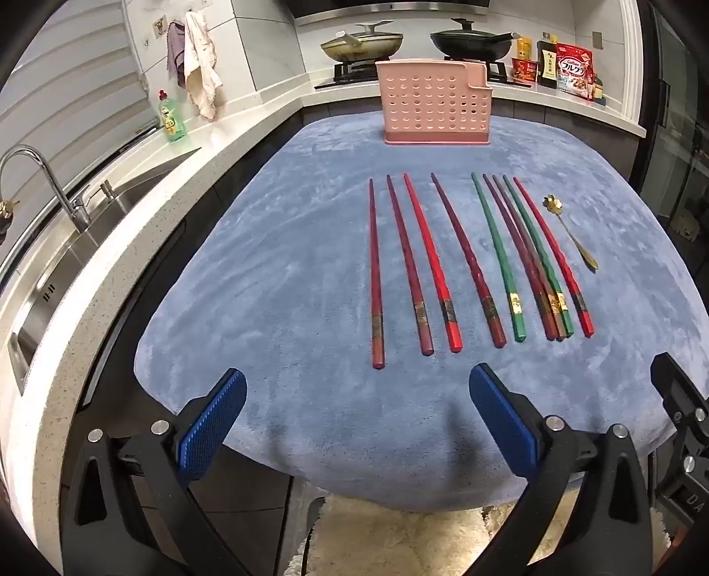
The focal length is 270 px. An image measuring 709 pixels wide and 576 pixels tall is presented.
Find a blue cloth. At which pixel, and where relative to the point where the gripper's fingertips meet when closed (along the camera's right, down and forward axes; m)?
(309,275), offset (-0.039, -0.045, 0.106)

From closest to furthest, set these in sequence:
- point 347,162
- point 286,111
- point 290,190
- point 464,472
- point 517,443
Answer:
point 517,443 < point 464,472 < point 290,190 < point 347,162 < point 286,111

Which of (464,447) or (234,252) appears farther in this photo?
(234,252)

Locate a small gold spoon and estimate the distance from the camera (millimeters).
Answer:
[571, 234], 225 millimeters

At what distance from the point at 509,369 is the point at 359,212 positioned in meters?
0.213

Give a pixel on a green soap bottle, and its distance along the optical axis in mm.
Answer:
[170,118], 683 mm

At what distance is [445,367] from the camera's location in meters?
0.166

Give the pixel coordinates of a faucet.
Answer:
(79, 217)

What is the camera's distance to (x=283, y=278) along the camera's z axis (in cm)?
23.9

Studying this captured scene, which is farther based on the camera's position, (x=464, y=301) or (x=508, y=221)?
(x=508, y=221)

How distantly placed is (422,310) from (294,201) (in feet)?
0.724

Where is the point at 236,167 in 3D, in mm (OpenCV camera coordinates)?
(-228, -231, 454)

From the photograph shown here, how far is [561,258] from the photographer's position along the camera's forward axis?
0.202 metres

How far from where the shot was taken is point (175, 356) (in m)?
0.201

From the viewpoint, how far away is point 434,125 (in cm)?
37.2

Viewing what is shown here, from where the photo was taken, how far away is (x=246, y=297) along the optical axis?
0.231 meters

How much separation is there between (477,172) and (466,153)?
71 millimetres

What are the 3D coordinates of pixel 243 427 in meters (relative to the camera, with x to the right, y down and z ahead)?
(-0.077, 0.095, 0.157)

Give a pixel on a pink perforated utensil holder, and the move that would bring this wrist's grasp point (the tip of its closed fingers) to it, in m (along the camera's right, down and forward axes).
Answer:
[437,108], offset (0.129, -0.316, 0.218)

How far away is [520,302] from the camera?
0.608 feet

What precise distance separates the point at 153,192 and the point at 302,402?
42.1cm

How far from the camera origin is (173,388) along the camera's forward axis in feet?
0.595
